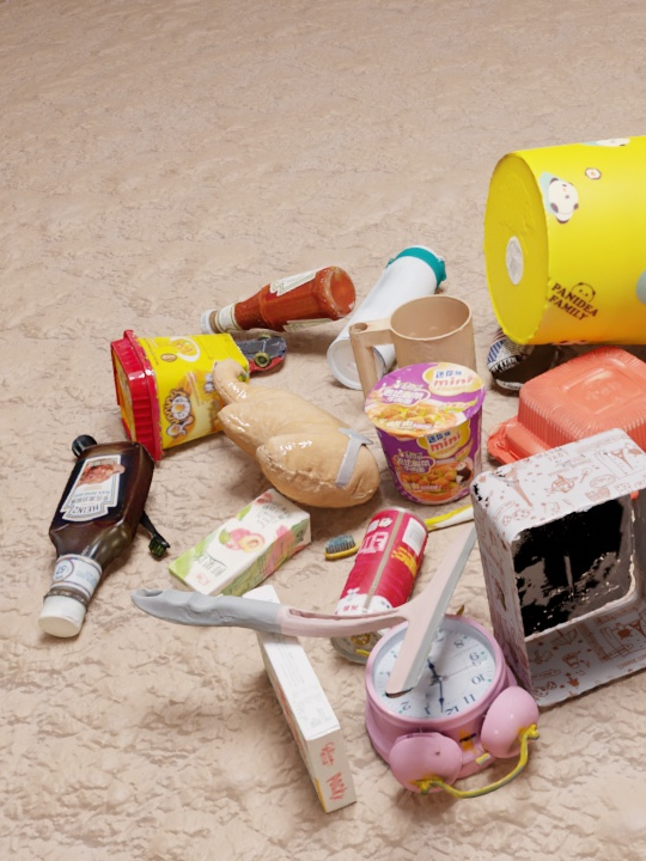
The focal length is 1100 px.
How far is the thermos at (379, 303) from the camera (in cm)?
124.3
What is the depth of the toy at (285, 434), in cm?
104.1
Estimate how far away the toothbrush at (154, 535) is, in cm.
107.3
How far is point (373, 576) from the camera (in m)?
0.881
